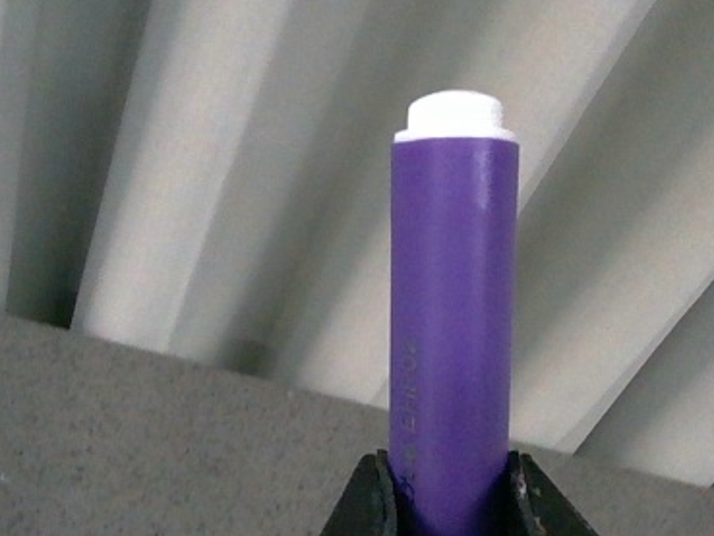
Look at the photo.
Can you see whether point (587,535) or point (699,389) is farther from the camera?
Point (699,389).

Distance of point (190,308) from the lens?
0.409 m.

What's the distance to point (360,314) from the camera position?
0.432 m.

